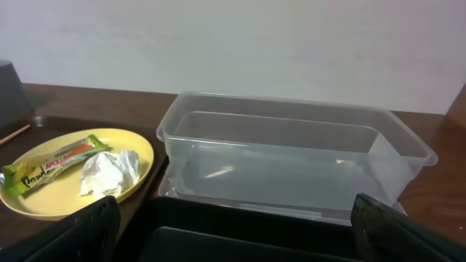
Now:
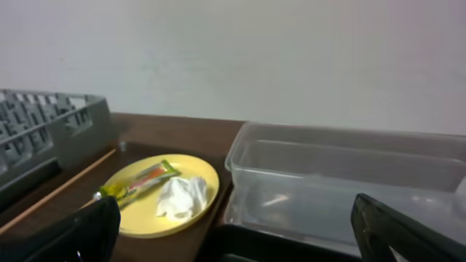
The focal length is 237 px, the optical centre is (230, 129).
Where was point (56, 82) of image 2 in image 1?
out of view
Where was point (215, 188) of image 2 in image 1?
[149, 161]
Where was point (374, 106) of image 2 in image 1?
[308, 81]
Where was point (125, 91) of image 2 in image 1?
[41, 57]
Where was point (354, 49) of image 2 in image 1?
[292, 24]
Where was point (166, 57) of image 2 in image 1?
[91, 18]
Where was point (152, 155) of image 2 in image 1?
[76, 130]
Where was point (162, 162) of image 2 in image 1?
[89, 137]
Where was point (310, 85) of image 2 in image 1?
[250, 58]
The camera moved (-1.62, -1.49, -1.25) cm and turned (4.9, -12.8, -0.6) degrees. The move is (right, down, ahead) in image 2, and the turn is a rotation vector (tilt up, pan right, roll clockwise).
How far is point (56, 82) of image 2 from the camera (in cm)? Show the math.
Same point in image 1: out of view, so can't triangulate
Depth by eye ~ 75.6 cm
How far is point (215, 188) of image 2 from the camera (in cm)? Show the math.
Same point in image 1: (149, 161)
Lens distortion: small
Corrected for the turn = (149, 161) rotated by (-4.9, 12.8, 0.6) degrees = (204, 179)
Parallax in x = 204 - 215 = -11 px
Pixels from centre = 204 - 230 = -26 px
Depth = (focal length * move right - pixels from centre * move ahead) / parallax = (237 * (-1.62) - (-26) * (-1.25)) / (-11) = (-383.94 - 32.5) / (-11) = -416.44 / (-11) = 37.9 cm
